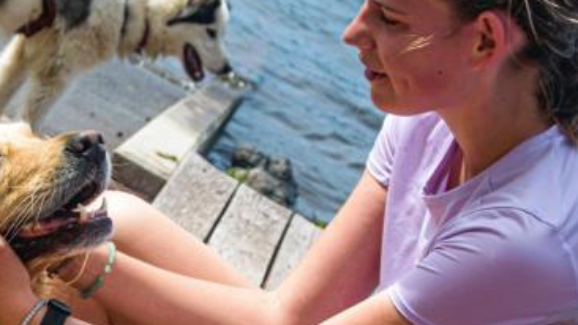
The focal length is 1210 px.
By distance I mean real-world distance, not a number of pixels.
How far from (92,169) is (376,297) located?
2.59 ft

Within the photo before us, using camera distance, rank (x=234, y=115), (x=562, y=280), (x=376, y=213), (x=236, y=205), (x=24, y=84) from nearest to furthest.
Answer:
1. (x=562, y=280)
2. (x=376, y=213)
3. (x=236, y=205)
4. (x=24, y=84)
5. (x=234, y=115)

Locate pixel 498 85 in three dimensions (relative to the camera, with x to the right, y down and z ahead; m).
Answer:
(0.44, -0.16, 2.63)

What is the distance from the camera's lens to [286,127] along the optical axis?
10510 mm

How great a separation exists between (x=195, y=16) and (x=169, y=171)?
2668mm

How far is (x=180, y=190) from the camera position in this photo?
556 centimetres

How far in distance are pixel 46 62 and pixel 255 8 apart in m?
6.34

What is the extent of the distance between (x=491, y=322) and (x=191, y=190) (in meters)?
3.30

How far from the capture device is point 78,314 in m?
3.07

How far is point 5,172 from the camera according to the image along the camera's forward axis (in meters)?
2.75

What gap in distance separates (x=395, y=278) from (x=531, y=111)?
567 millimetres

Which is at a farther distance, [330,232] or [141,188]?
[141,188]

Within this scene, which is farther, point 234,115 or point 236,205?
point 234,115

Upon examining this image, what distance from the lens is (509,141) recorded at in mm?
2641

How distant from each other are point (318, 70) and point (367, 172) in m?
9.29

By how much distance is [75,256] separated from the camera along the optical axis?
9.78 ft

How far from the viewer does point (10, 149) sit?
282 centimetres

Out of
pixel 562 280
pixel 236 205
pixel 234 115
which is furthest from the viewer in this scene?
pixel 234 115

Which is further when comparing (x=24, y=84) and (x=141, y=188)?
(x=24, y=84)

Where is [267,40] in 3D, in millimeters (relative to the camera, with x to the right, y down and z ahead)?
(-226, -1269, 12691)

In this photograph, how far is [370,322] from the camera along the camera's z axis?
2.48 meters

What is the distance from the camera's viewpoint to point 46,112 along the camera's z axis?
25.6 ft

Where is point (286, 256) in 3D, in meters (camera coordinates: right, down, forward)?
(-0.01, 0.42, 5.42)
